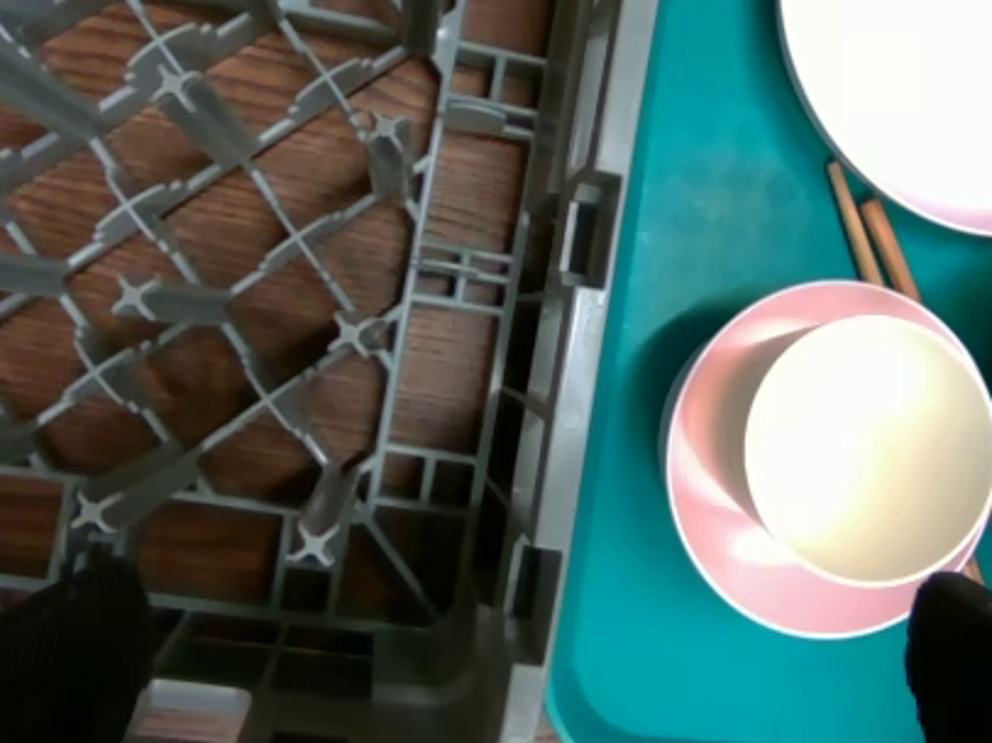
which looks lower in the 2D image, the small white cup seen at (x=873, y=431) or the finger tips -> the finger tips
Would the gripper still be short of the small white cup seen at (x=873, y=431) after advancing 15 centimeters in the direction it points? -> no
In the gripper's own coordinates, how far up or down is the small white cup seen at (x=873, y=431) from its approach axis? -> down: 5.5 centimeters
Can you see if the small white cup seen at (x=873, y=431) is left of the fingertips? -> no
